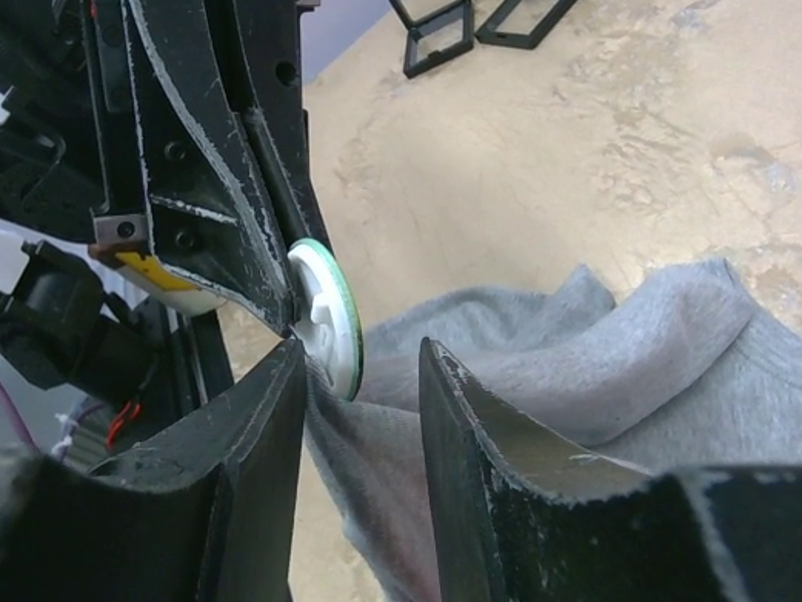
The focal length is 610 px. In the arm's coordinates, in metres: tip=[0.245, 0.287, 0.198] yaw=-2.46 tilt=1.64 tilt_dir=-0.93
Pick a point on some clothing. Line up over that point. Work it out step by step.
Clothing: pixel (682, 376)
Going straight down, the gripper lands at: (362, 351)
Offset right in the image ≈ 0.062 m
Offset up in the image ≈ 0.063 m (measured parallel to the ground, though from here the point appears below the landing spot)
Image right, in the arm's axes = (cos(yaw), sin(yaw)) = (cos(-2.46), sin(-2.46)) = (-0.777, -0.630)
Image up, in the arm's axes = (-sin(yaw), cos(yaw)) = (0.630, -0.777)
Move = offset right * image right + offset up * image up = 0.062 * (-0.777, -0.630) + 0.063 * (0.630, -0.777) = (-0.008, -0.088) m
Target = tip + move = (0.245, 0.287) + (-0.008, -0.088) = (0.237, 0.199) m
Length of the move = sqrt((-0.008)^2 + (-0.088)^2) = 0.088 m
Lined up to begin with (within 0.02 m)? 0.088 >= 0.02, so no
